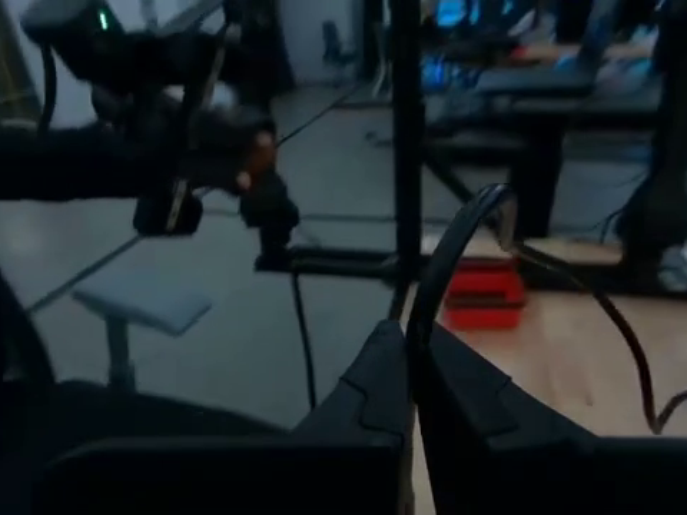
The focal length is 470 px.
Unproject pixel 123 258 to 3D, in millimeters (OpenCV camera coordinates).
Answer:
(-1303, 4, 2815)

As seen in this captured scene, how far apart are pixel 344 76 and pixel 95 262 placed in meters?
4.227

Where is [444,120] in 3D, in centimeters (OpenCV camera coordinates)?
(25.4, -34.4, 115.4)

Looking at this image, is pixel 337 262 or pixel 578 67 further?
pixel 578 67

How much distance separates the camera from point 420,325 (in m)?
0.099

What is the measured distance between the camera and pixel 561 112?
3.263 feet

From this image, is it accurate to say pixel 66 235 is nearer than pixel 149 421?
No

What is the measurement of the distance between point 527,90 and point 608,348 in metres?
0.714

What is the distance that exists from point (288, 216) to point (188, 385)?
1211mm

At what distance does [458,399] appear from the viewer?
0.220 ft

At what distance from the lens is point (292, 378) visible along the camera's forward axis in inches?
69.83

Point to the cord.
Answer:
(639, 358)

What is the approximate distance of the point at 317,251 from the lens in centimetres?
88.1

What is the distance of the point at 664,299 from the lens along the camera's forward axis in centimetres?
68.9

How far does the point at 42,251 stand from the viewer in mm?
2970

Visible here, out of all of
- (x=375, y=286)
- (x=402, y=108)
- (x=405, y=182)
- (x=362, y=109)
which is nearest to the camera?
(x=402, y=108)

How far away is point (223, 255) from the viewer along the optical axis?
2.753 meters

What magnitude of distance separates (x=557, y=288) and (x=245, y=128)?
1.852ft
